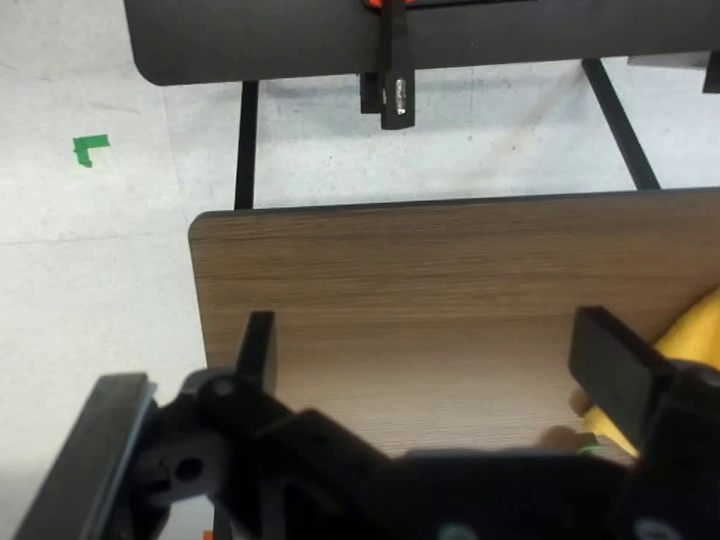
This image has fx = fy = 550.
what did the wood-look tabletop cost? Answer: Can't tell the tabletop's price from a photo.
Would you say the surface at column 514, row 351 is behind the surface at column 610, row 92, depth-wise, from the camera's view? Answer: No.
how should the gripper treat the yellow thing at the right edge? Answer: Gently, with a light grip
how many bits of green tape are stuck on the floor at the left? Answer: One
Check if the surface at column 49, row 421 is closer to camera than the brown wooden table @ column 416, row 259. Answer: No.
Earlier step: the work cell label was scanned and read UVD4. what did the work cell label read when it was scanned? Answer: The work cell label read UVD4.
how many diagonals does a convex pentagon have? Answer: A convex pentagon has five diagonals.
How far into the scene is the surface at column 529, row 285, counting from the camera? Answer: ~49 cm.
